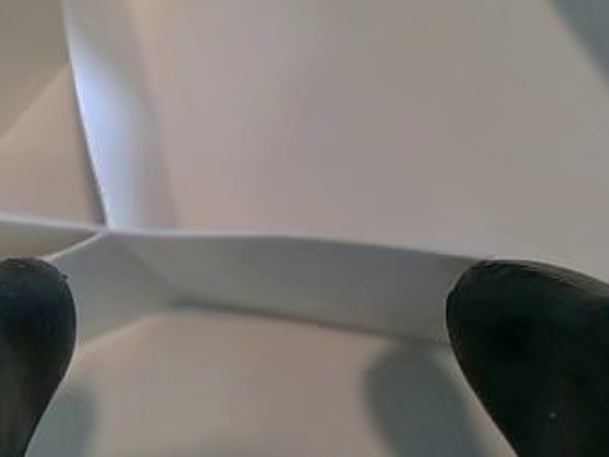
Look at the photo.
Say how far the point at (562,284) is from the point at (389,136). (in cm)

Roughly 7.5 cm

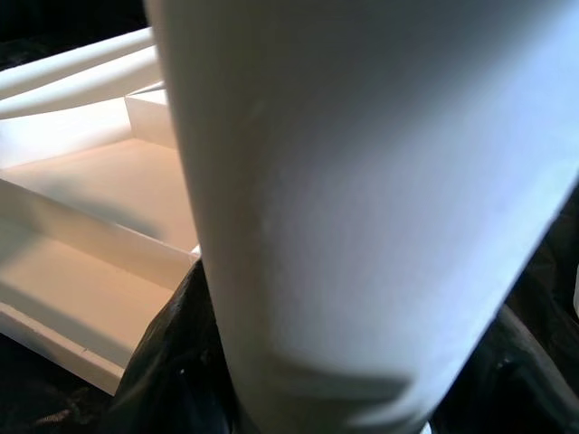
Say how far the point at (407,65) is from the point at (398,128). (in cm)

Roughly 0.7 cm

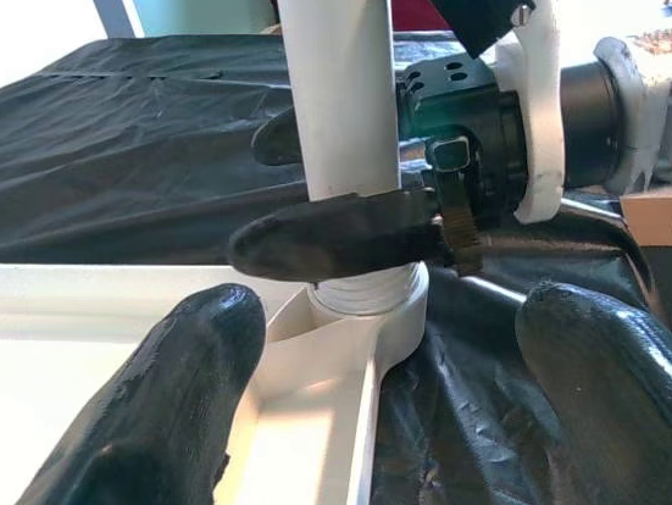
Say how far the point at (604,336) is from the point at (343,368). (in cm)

Roughly 14.4 cm

